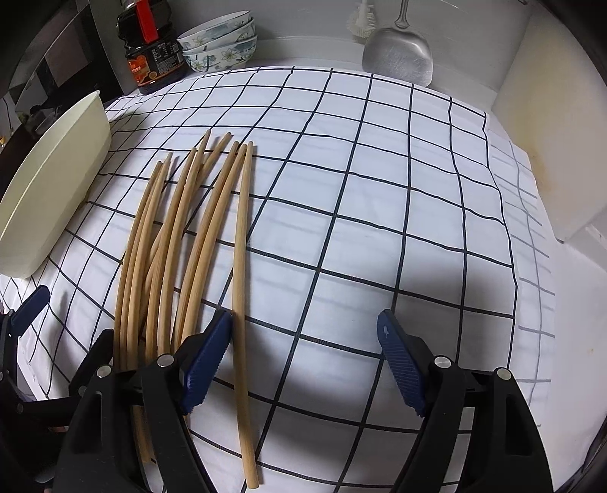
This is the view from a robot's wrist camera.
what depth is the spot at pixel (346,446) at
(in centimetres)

approximately 9 cm

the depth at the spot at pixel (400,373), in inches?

approximately 3 in

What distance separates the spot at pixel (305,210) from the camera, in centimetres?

approximately 15 cm

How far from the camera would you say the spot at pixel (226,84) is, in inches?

approximately 9 in

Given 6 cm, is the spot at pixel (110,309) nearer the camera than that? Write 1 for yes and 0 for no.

0

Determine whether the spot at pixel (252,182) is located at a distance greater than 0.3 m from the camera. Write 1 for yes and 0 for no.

0

